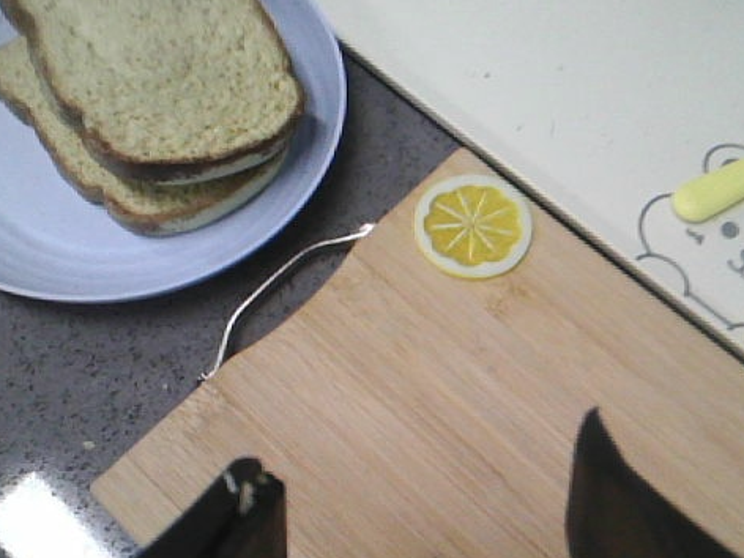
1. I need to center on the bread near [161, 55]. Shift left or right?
Left
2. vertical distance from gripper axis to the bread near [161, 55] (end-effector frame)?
Up: 49 millimetres
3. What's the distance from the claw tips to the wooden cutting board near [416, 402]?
About 226 millimetres
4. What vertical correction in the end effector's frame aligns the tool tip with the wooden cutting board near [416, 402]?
Down: 93 millimetres
